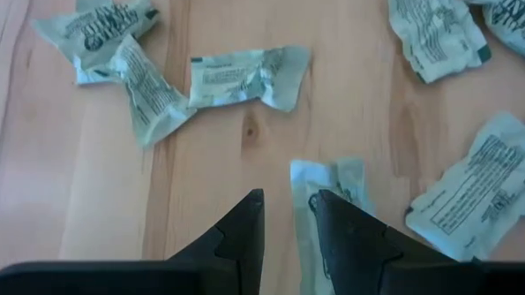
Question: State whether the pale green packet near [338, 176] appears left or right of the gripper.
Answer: right

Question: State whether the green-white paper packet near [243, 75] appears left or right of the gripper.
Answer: left

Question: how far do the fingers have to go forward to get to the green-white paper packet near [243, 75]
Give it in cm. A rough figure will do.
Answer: around 4 centimetres

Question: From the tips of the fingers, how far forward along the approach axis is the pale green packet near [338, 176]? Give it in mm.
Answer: around 8 millimetres

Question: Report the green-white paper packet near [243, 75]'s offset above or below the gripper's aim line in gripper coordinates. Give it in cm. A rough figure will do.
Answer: 4 centimetres up

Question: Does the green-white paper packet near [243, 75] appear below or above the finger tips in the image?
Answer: above

